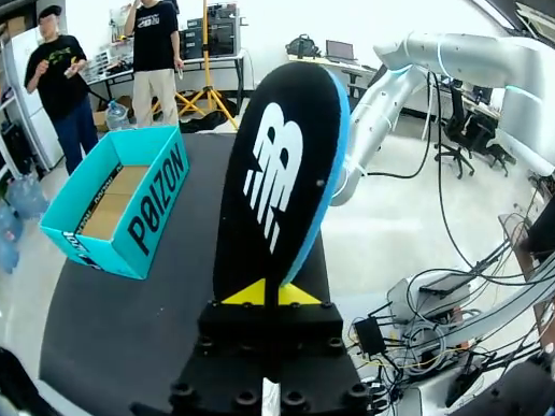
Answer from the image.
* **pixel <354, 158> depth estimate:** 0.47 m
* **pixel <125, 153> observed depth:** 0.63 m
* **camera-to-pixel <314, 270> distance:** 0.49 m
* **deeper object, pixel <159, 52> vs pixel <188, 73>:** pixel <188, 73>
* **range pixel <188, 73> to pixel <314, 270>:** 3.33 m
